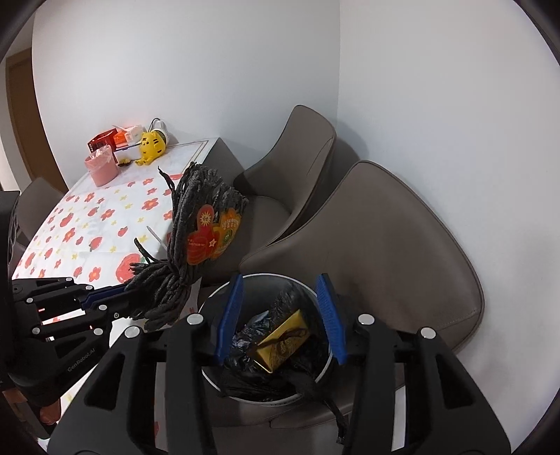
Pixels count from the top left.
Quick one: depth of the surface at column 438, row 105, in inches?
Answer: About 9.1 inches.
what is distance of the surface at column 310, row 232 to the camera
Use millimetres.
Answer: About 529 millimetres.
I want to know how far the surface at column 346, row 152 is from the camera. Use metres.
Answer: About 0.742 metres.
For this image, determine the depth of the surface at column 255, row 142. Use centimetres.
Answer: About 89.4 centimetres.
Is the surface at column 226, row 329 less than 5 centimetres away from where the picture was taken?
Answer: No.
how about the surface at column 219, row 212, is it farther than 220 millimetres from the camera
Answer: No.
